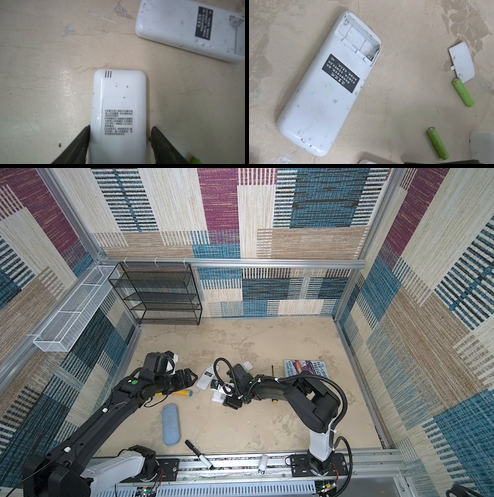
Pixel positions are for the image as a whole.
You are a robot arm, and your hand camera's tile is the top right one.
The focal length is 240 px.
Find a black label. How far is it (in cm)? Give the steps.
Pixel: (340, 78)
Edge pixels: (325, 60), (355, 85)
Size in pixels = sqrt((355 - 325)**2 + (85 - 60)**2) = 39 px
Physical size ~ 3.7 cm
Depth = focal length * physical size / size in pixels = 240 * 3.7 / 39 = 22.8 cm
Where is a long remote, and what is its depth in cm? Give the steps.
Pixel: (314, 118)
Edge pixels: (297, 145), (367, 27)
Size in pixels = sqrt((367 - 297)**2 + (145 - 27)**2) = 137 px
Physical size ~ 13.3 cm
Depth = focal length * physical size / size in pixels = 240 * 13.3 / 137 = 23.3 cm
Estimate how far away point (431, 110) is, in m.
0.308
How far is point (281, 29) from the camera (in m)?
0.224
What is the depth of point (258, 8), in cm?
21.6
